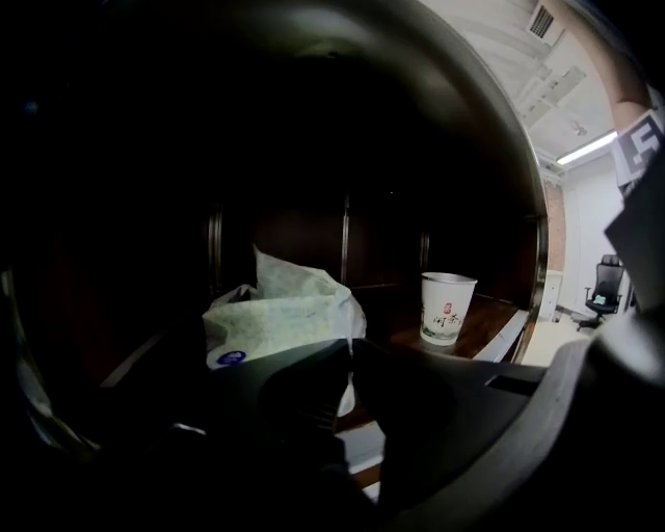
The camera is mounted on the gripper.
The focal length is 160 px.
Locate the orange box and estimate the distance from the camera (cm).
can't see any orange box

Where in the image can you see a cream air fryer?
not in the image

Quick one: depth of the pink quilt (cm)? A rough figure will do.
not visible

